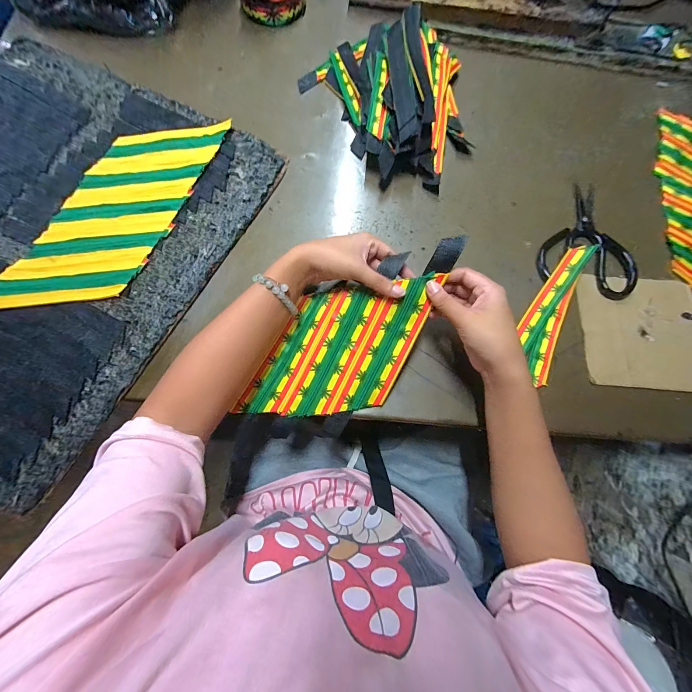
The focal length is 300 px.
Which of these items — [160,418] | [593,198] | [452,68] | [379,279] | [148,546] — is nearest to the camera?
[148,546]

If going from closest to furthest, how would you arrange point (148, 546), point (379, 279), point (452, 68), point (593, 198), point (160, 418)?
point (148, 546) < point (160, 418) < point (379, 279) < point (593, 198) < point (452, 68)

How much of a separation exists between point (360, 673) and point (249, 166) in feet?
1.832

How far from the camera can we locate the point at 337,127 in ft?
1.612

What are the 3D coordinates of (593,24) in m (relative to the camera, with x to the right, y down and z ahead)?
(0.416, -0.540, 0.507)

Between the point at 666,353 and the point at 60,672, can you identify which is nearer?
the point at 60,672

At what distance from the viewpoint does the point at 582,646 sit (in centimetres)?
22.4

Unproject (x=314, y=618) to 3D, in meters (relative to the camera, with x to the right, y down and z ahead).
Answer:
(-0.021, 0.186, 0.206)

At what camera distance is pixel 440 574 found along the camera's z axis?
27.5cm

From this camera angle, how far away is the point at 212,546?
278 millimetres

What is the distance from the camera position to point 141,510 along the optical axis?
208 mm

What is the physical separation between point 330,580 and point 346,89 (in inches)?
26.16

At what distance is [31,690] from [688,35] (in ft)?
3.630

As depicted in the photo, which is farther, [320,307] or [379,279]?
[320,307]

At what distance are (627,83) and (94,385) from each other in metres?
0.962

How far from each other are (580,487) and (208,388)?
2.209 ft

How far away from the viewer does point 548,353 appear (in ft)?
1.271

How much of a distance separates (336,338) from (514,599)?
0.304 metres

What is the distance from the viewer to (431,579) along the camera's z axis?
0.857 ft

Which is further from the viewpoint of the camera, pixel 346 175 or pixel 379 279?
pixel 346 175

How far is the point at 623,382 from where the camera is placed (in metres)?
0.387

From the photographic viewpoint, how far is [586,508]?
0.548 meters

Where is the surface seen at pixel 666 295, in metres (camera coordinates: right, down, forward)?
(0.439, -0.069, 0.414)
